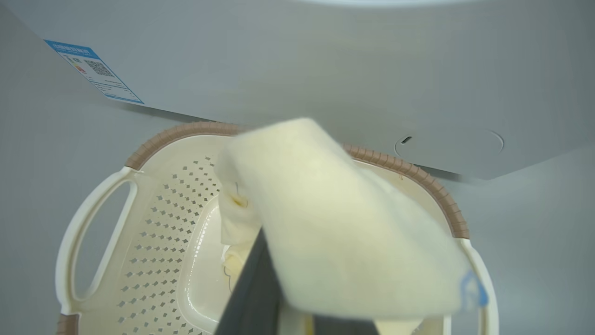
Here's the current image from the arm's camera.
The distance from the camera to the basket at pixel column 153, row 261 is 9.9 inches.
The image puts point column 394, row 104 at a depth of 8.2 inches.
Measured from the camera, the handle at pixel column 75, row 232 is 6.4 inches away.
